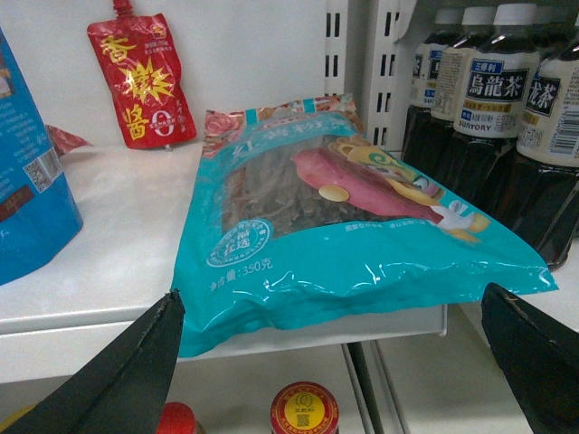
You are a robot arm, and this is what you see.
- estimated depth of the red sauce pouch @ 141,81: 0.438m
- the teal snack bag @ 344,227 camera distance: 0.212m
- Euclidean distance the teal snack bag @ 344,227 to the red sauce pouch @ 141,81: 0.360m
- further back: the spot at pixel 128,74 or the spot at pixel 518,132: The spot at pixel 128,74
- farther object (the spot at pixel 544,414 | the spot at pixel 309,416): The spot at pixel 309,416
- the spot at pixel 422,141 z-depth: 0.469m
